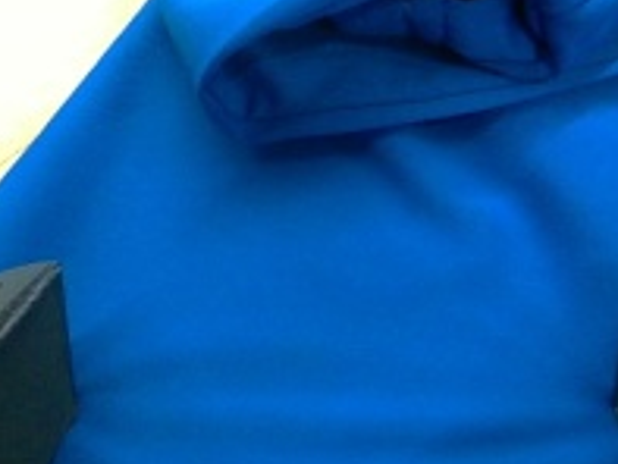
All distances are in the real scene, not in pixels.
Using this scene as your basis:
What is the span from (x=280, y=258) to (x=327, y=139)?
2.3 centimetres

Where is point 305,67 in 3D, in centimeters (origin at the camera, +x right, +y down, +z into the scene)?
(-0.1, -2.7, 11.1)

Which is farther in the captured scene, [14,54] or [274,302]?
[14,54]

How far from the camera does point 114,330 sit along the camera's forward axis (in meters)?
0.094

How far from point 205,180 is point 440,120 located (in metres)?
0.040

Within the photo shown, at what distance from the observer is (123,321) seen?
0.095 metres

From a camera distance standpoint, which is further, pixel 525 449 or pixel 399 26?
pixel 399 26

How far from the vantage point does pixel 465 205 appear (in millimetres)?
105

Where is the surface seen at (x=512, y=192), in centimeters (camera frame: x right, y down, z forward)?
(3.1, -0.6, 10.6)

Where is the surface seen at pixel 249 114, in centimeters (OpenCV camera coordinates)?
(-1.0, -1.9, 10.9)

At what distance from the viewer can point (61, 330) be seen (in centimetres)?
8.4

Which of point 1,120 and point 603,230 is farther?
point 1,120

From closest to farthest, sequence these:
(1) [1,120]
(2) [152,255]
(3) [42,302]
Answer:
(3) [42,302]
(2) [152,255]
(1) [1,120]

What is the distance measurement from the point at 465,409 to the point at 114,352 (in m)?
0.048

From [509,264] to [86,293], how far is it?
0.202 ft

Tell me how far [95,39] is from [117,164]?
49 mm

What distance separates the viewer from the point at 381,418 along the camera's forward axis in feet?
0.291

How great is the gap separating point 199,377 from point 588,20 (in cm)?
8.3

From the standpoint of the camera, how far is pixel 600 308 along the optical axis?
3.81 inches

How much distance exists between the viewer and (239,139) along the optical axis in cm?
10.9

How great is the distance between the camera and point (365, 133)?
0.112 meters

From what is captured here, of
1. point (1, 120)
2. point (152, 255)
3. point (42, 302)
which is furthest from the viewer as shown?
point (1, 120)

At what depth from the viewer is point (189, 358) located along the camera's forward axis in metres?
0.092
